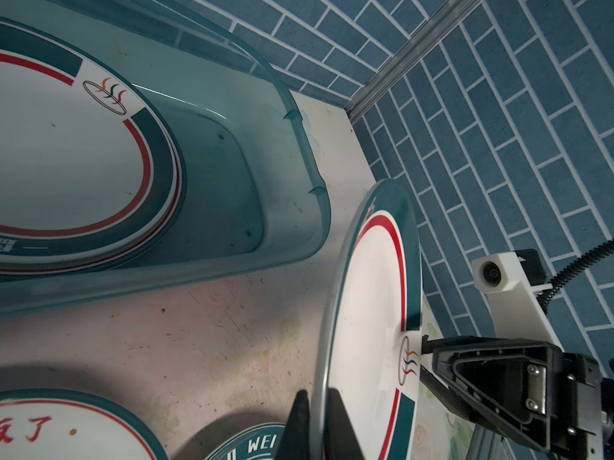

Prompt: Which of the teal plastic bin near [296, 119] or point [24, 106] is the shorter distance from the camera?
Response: point [24, 106]

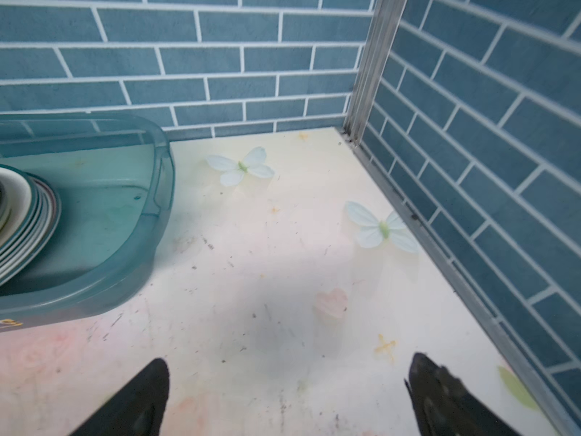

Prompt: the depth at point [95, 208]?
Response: 12.8 inches

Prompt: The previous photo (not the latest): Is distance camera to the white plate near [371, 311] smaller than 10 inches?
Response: yes

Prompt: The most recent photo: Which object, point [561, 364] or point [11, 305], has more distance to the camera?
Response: point [561, 364]

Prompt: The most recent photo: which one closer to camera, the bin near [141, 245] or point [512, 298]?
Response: the bin near [141, 245]

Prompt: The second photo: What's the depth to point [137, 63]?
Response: 14.8 inches

